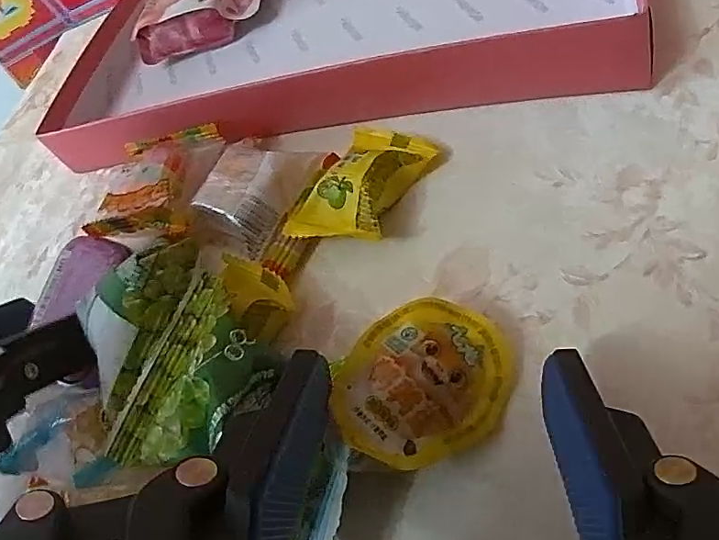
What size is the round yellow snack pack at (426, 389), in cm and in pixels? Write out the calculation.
Actual span ≈ 3.8 cm
Opposite edges: (388, 313), (458, 454)
Span in pixels = √((458 - 388)² + (454 - 313)²) = 157 px
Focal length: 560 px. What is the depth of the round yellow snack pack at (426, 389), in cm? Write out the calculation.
Depth = focal length · actual span / span in pixels = 560 · 3.8 / 157 = 13.6 cm
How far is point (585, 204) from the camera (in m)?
0.160
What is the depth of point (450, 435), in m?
0.124
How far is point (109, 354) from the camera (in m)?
0.130
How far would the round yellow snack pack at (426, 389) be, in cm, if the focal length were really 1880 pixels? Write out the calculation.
Depth = focal length · actual span / span in pixels = 1880 · 3.8 / 157 = 45.5 cm
